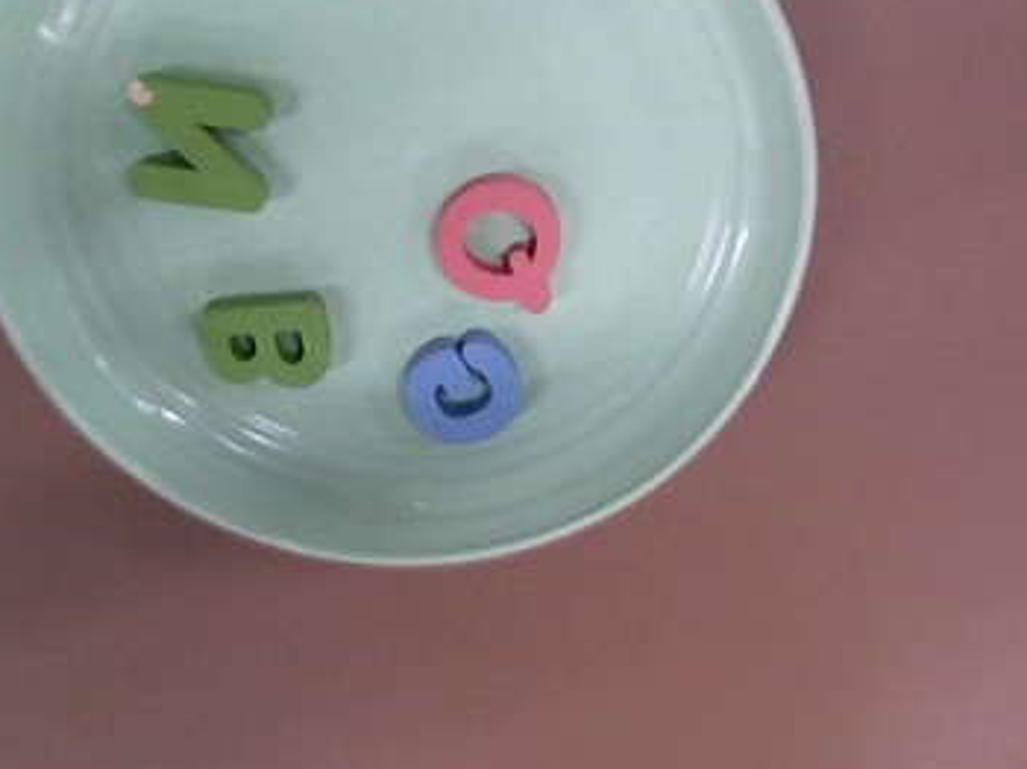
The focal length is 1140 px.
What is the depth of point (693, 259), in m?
0.31
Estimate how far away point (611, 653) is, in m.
0.38
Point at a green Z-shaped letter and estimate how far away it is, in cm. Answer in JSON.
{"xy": [203, 174], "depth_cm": 27.3}
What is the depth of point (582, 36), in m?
0.28
